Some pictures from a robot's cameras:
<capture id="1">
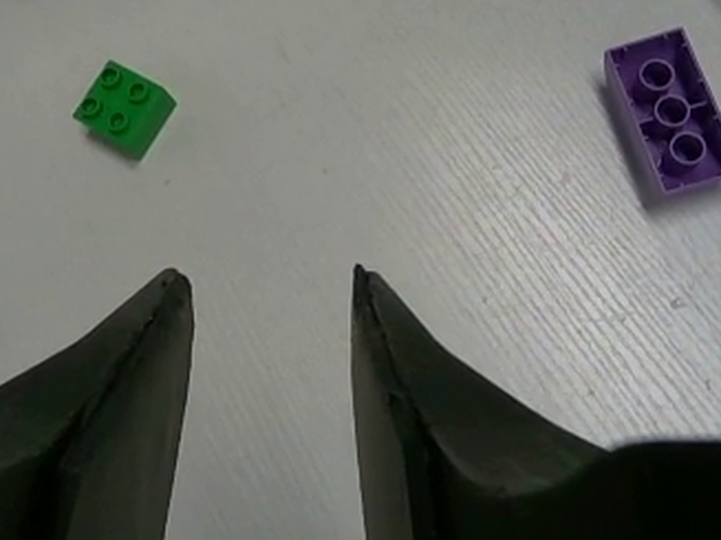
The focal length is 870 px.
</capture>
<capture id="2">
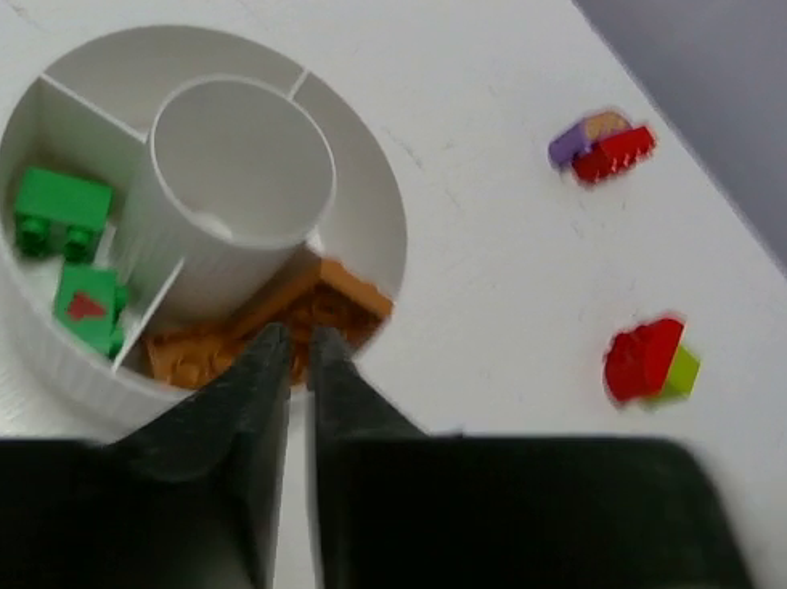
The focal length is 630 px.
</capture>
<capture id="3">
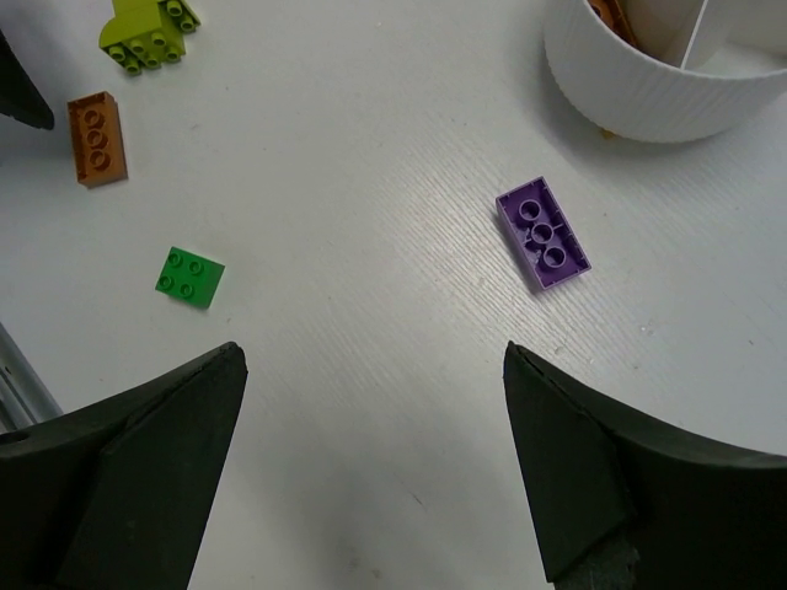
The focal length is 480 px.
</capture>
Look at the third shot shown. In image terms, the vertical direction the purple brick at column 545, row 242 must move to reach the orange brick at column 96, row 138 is up.
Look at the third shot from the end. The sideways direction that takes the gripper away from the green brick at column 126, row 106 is right.
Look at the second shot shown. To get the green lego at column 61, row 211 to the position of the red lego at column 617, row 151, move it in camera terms 30.3 cm right, 6.1 cm up and 20.9 cm forward.
